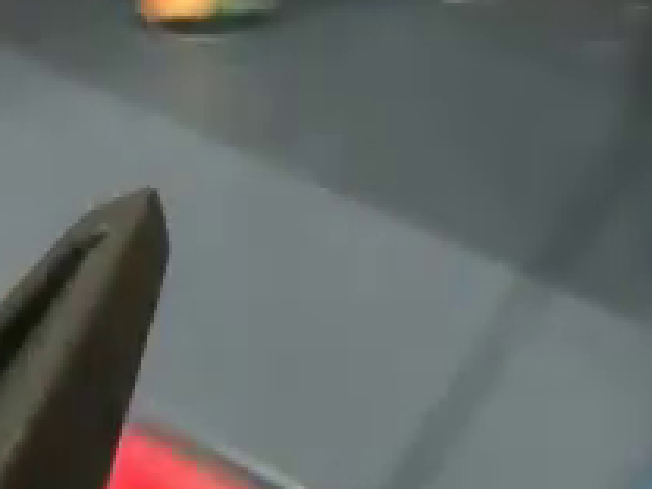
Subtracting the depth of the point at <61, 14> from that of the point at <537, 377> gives -139 mm.
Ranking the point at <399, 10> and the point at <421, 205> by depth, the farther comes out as the point at <399, 10>.
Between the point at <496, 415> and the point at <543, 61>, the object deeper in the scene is the point at <543, 61>.
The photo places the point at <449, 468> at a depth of 339 mm.
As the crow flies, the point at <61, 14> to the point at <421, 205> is 200 mm.
